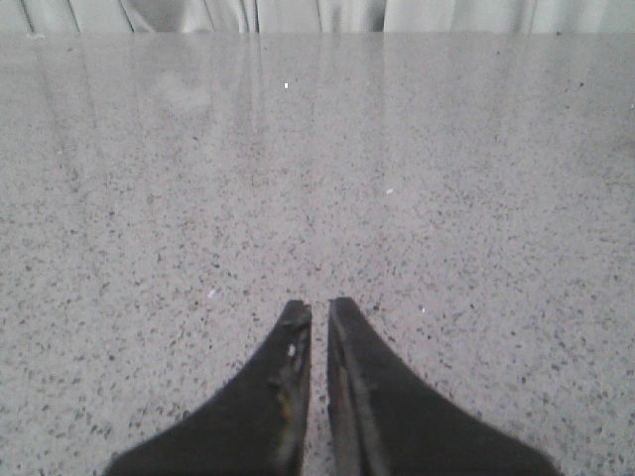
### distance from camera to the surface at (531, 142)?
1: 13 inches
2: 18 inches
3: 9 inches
1

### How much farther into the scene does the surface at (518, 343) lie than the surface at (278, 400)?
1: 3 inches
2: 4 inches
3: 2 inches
2

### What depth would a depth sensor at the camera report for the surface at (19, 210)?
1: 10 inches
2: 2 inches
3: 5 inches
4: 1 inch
1

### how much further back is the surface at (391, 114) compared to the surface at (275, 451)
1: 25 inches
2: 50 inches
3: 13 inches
3

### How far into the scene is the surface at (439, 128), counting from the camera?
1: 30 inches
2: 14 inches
2

